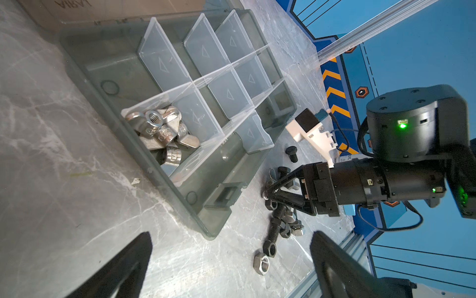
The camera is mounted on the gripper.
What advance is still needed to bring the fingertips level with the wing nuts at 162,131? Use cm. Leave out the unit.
10.0

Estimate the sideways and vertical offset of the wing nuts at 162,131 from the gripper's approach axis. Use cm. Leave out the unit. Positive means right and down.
(-6.9, -2.3)

